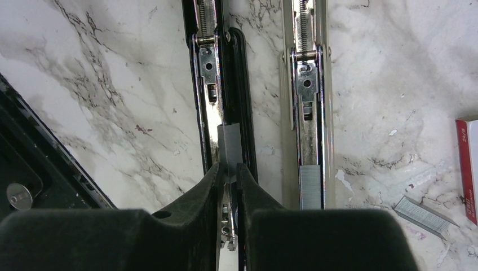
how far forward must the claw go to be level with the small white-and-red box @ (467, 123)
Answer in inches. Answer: 0.5 in.
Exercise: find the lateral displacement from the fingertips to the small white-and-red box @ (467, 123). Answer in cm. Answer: 13.5 cm to the right.
